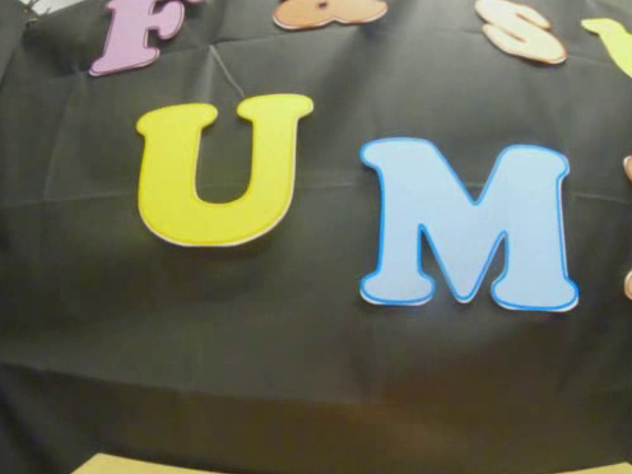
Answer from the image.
<question>If you measured straight from the point at (69, 142) to the point at (10, 451) with a ruler, what would you get in metres?</question>
<answer>Somewhere around 0.885 metres.</answer>
<question>Tell me how far into the scene the point at (80, 195) sits, measured from the camera. (Unit: metres)</question>
<answer>The point at (80, 195) sits about 0.797 metres away.</answer>
<question>Can you tell how far the point at (10, 451) is from the camera in metres?</question>
<answer>It's about 0.649 metres away.</answer>
<question>For this image, determine the depth of the point at (152, 261). (Unit: metres)</question>
<answer>About 0.738 metres from the camera.</answer>
<question>At what distance from the camera does the point at (69, 142) appear in metres?</question>
<answer>About 0.839 metres from the camera.</answer>
<question>Can you tell how far the point at (371, 41) is from the camera in metres?</question>
<answer>The camera is 0.817 metres from the point at (371, 41).</answer>
<question>Which one is more distant from the lens: the point at (144, 28) or the point at (430, 117)?</question>
<answer>I think the point at (144, 28).</answer>
